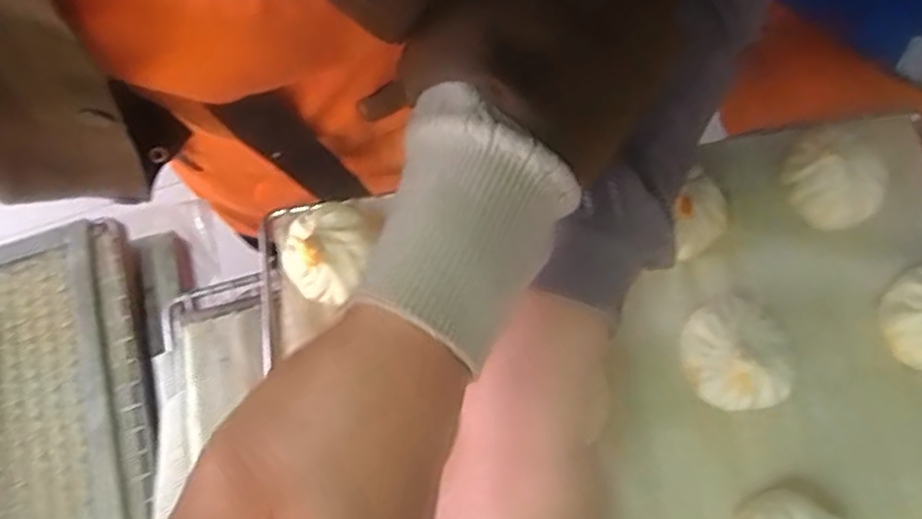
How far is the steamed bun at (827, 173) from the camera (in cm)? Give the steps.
Endpoints: (779, 179), (889, 179)
True size ≈ 5.9 cm
Size in the image = 889 - 779 = 110 px
Focal length ≈ 750 px
Depth = focal length × true size / size in the image = 750 × 5.9 / 110 = 40.2 cm
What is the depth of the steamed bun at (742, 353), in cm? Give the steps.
Endpoints: (735, 294), (735, 412)
True size ≈ 5.9 cm
Size in the image = 412 - 294 = 118 px
Depth = focal length × true size / size in the image = 750 × 5.9 / 118 = 37.5 cm
